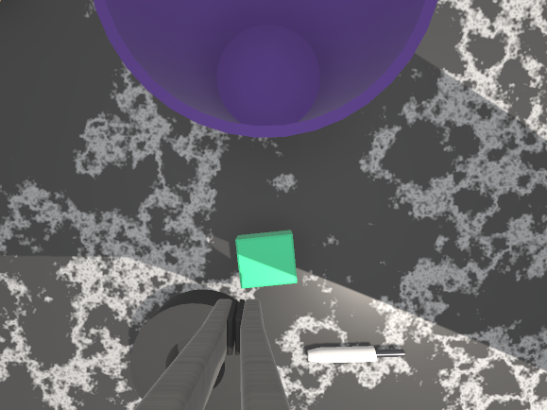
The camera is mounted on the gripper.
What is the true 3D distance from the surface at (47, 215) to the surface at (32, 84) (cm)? 7.4 cm
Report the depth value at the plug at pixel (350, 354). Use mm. 162 mm
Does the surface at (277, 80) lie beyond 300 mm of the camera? no
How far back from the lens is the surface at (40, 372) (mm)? 169 mm
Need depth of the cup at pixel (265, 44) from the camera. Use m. 0.150 m
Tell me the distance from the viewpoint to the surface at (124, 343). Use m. 0.168 m
